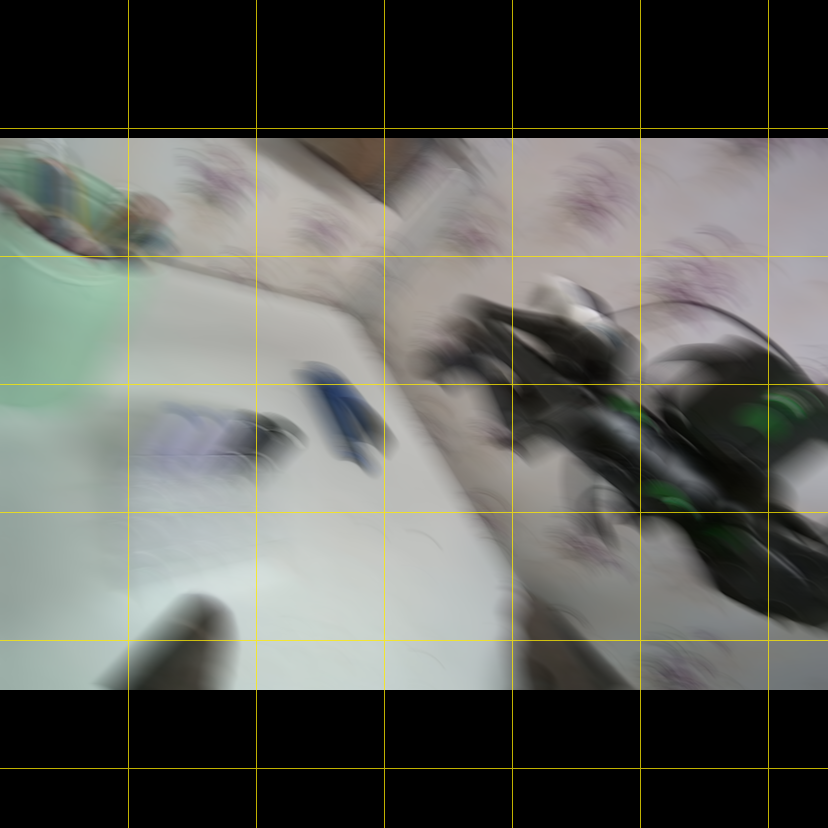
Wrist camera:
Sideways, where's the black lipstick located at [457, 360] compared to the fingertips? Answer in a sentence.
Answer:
I'd say 61 millimetres to the right.
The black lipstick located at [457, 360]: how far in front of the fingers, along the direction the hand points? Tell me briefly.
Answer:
Approximately 195 millimetres.
